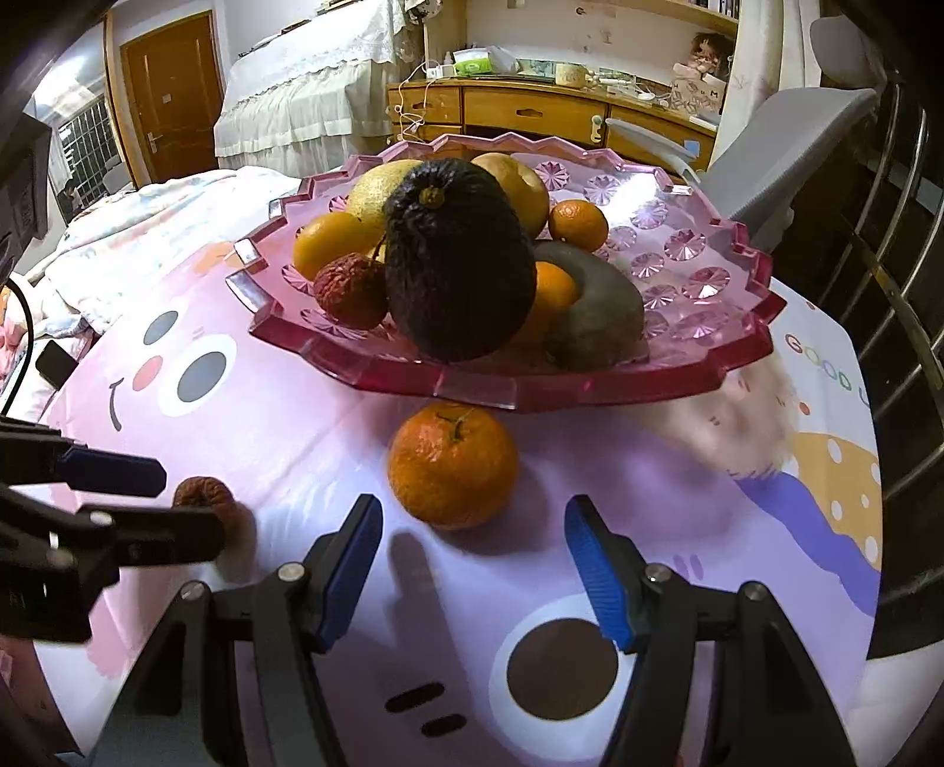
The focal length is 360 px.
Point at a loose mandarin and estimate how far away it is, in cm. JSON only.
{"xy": [451, 465], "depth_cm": 11.0}
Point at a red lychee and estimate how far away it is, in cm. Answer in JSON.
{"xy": [350, 291], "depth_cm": 11.8}
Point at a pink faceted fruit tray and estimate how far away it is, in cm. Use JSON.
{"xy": [697, 366], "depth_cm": 8.2}
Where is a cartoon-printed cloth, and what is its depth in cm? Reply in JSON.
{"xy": [331, 425], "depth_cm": 15.8}
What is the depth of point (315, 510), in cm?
13.5
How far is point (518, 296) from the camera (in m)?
0.113
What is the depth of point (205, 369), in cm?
18.3
